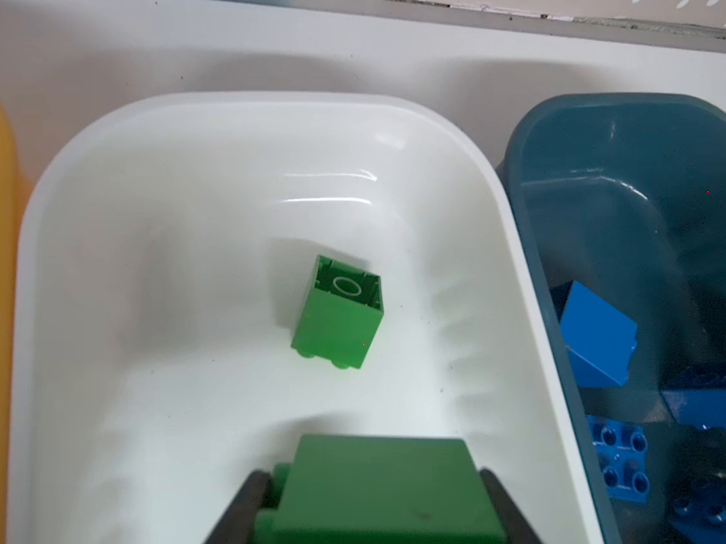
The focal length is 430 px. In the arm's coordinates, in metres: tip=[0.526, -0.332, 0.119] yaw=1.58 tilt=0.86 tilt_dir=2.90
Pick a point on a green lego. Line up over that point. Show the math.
Green lego: pixel (381, 532)
Going straight down, the gripper lands at: (365, 492)
Error right in the image ~ -0.004 m
Error up in the image ~ -0.002 m
Image right, in the arm's axes = (cos(yaw), sin(yaw)) = (cos(1.58), sin(1.58)) = (-0.009, 1.000)
Image up, in the arm's axes = (-sin(yaw), cos(yaw)) = (-1.000, -0.009)
Move = error right * image right + error up * image up = -0.004 * (-0.009, 1.000) + (-0.002) * (-1.000, -0.009) = (0.002, -0.004) m
Goal = tip + move = (0.526, -0.332) + (0.002, -0.004) = (0.528, -0.336) m
Length of the move = sqrt(0.002**2 + (-0.004)**2) = 0.004 m
Already lined up (within 0.02 m)? 0.004 < 0.02, so yes
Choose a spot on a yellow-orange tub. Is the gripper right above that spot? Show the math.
Yellow-orange tub: pixel (1, 168)
Going straight down, the gripper lands at: (365, 492)
Error right in the image ~ -0.099 m
Error up in the image ~ 0.079 m
Image right, in the arm's axes = (cos(yaw), sin(yaw)) = (cos(1.58), sin(1.58)) = (-0.009, 1.000)
Image up, in the arm's axes = (-sin(yaw), cos(yaw)) = (-1.000, -0.009)
Move = error right * image right + error up * image up = -0.099 * (-0.009, 1.000) + 0.079 * (-1.000, -0.009) = (-0.078, -0.100) m
Goal = tip + move = (0.526, -0.332) + (-0.078, -0.100) = (0.448, -0.432) m
Length of the move = sqrt((-0.078)**2 + (-0.100)**2) = 0.127 m
Lined up (within 0.02 m)? 0.127 >= 0.02, so no
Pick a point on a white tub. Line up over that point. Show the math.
White tub: pixel (222, 100)
Going straight down, the gripper lands at: (365, 492)
Error right in the image ~ -0.041 m
Error up in the image ~ 0.112 m
Image right, in the arm's axes = (cos(yaw), sin(yaw)) = (cos(1.58), sin(1.58)) = (-0.009, 1.000)
Image up, in the arm's axes = (-sin(yaw), cos(yaw)) = (-1.000, -0.009)
Move = error right * image right + error up * image up = -0.041 * (-0.009, 1.000) + 0.112 * (-1.000, -0.009) = (-0.112, -0.042) m
Goal = tip + move = (0.526, -0.332) + (-0.112, -0.042) = (0.414, -0.374) m
Length of the move = sqrt((-0.112)**2 + (-0.042)**2) = 0.120 m
Already lined up (within 0.02 m)? 0.120 >= 0.02, so no
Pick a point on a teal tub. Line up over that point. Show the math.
Teal tub: pixel (621, 100)
Going straight down, the gripper lands at: (365, 492)
Error right in the image ~ 0.138 m
Error up in the image ~ 0.147 m
Image right, in the arm's axes = (cos(yaw), sin(yaw)) = (cos(1.58), sin(1.58)) = (-0.009, 1.000)
Image up, in the arm's axes = (-sin(yaw), cos(yaw)) = (-1.000, -0.009)
Move = error right * image right + error up * image up = 0.138 * (-0.009, 1.000) + 0.147 * (-1.000, -0.009) = (-0.148, 0.137) m
Goal = tip + move = (0.526, -0.332) + (-0.148, 0.137) = (0.378, -0.195) m
Length of the move = sqrt((-0.148)**2 + 0.137**2) = 0.202 m
Already lined up (within 0.02 m)? 0.202 >= 0.02, so no
